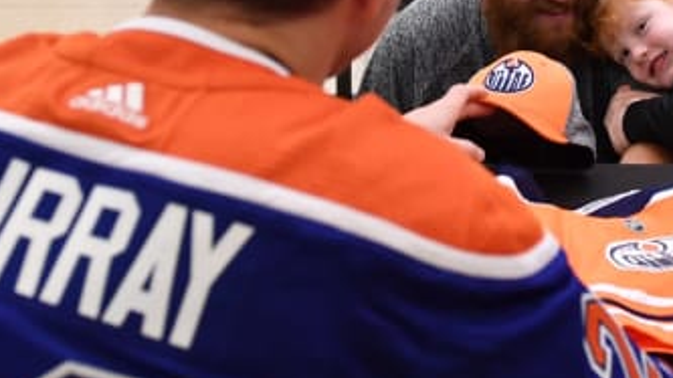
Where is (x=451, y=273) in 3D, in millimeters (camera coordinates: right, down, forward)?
(72, 53, 974)

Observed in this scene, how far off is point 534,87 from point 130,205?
1.33 metres

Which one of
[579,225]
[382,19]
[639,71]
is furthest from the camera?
[639,71]

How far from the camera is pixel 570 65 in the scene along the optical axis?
271 centimetres

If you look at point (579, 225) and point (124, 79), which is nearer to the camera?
point (124, 79)

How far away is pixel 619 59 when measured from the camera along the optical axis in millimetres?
2625

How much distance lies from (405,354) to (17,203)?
0.87 feet

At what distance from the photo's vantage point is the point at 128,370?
0.97m

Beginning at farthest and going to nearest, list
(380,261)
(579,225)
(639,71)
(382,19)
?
(639,71)
(579,225)
(382,19)
(380,261)

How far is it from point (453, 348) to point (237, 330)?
5.4 inches

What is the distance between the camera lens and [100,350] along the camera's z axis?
977 mm

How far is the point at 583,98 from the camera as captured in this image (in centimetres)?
271

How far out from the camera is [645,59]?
8.39ft

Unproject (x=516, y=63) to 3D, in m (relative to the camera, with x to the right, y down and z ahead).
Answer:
(0.27, -0.19, 2.30)

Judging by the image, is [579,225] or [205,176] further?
[579,225]

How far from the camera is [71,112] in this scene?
3.34 ft

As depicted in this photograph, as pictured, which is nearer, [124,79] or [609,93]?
[124,79]

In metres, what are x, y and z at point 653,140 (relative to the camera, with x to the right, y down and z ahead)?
(0.51, -0.08, 2.48)

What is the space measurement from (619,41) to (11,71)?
166 centimetres

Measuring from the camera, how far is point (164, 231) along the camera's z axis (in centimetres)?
97

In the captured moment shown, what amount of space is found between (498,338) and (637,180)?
1.17 meters

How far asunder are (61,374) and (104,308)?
5 centimetres

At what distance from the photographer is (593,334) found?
1090 millimetres
